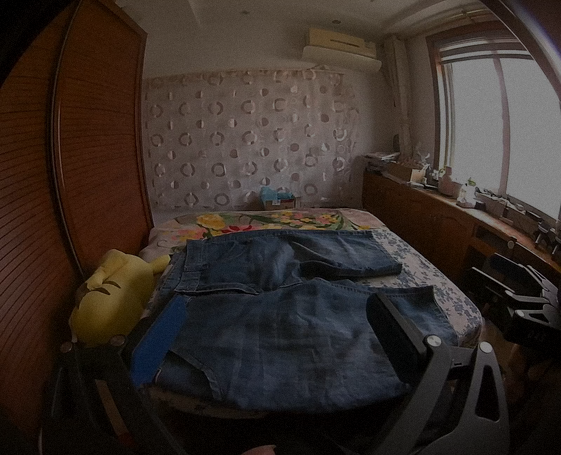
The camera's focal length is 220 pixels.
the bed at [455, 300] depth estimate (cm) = 33.4
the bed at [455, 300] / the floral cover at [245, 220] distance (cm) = 131.1
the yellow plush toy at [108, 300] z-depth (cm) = 42.3
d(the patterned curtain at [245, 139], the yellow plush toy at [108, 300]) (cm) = 195.5
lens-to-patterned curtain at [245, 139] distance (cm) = 201.6
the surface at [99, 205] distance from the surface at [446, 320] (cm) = 120.2
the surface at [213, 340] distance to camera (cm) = 27.5
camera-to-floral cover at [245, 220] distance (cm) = 147.3
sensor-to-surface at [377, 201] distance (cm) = 208.5
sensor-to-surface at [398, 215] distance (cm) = 177.0
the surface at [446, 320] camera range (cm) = 29.2
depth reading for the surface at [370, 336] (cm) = 27.5
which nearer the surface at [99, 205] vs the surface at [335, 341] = surface at [335, 341]
